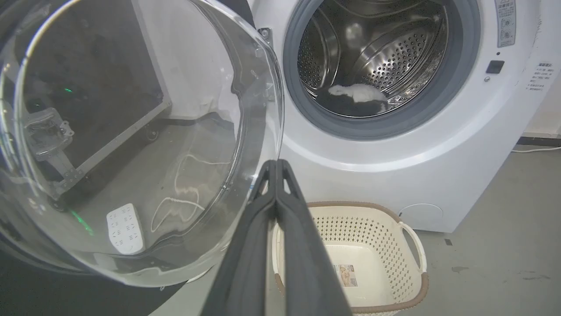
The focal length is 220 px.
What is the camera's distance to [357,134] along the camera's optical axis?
19.04 inches

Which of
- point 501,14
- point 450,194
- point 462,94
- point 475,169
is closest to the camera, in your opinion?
point 501,14

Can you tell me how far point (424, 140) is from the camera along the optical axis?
0.454 metres

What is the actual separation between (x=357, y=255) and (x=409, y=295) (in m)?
0.177

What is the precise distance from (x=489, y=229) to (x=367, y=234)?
0.399 m

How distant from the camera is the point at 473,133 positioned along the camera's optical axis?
40.7 cm

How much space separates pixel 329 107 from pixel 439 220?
1.399ft

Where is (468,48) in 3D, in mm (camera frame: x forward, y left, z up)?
(341, -320, 175)

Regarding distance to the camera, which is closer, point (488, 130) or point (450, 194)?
point (488, 130)

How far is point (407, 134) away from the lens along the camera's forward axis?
1.498 ft

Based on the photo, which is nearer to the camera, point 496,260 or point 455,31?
point 455,31

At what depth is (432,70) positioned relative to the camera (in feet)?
1.380

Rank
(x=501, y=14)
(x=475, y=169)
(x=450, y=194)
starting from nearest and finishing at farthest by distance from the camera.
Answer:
1. (x=501, y=14)
2. (x=475, y=169)
3. (x=450, y=194)

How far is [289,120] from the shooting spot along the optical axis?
1.621 feet

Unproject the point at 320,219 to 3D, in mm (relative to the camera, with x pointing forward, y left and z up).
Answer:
(571, -113, -177)

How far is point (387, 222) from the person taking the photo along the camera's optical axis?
0.523m

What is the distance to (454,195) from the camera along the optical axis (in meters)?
0.503

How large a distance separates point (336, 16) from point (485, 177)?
0.602 m

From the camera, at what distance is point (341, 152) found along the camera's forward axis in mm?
519

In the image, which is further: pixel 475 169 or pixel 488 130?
pixel 475 169

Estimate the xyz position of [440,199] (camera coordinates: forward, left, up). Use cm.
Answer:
(51.9, -40.3, -11.4)

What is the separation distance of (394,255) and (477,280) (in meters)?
0.238

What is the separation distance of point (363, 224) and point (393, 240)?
79 millimetres
